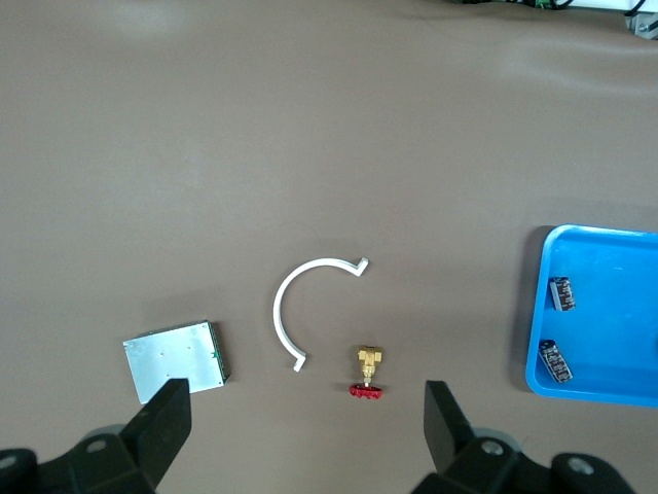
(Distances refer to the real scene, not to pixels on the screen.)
Q: how far between the spot at column 627, row 368 and the spot at column 297, row 313
A: Just about 52.8 centimeters.
Q: depth from camera for the spot at column 630, row 130
A: 60.5 centimeters from the camera.
Q: From this vantage point, how far off is the spot at column 245, row 45?
A: Somewhere near 59.2 centimeters.
Q: What's the depth of the spot at column 616, row 381 in this frame?
A: Its depth is about 62.4 centimeters.
